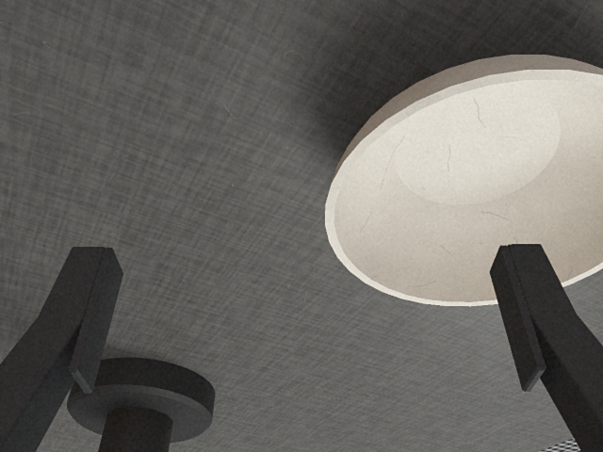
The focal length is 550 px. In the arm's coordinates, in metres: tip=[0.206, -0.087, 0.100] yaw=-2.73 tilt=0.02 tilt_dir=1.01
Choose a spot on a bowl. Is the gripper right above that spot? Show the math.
Bowl: at (474, 179)
Spot straight below the gripper: (308, 65)
Gap right in the picture ≈ 0.062 m
Gap up in the picture ≈ -0.047 m
Picture right, in the arm's axes = (cos(yaw), sin(yaw)) = (cos(-2.73), sin(-2.73)) = (-0.916, -0.400)
Picture up, in the arm's axes = (-sin(yaw), cos(yaw)) = (0.400, -0.916)
Move = gap right × picture right + gap up × picture up = 0.062 × (-0.916, -0.400) + (-0.047) × (0.400, -0.916) = (-0.076, 0.018) m
Target = tip + move = (0.206, -0.087) + (-0.076, 0.018) = (0.130, -0.069) m
Distance to move = √((-0.076)² + 0.018²) = 0.078 m
Lined up (within 0.02 m)? 0.078 ≥ 0.02, so no
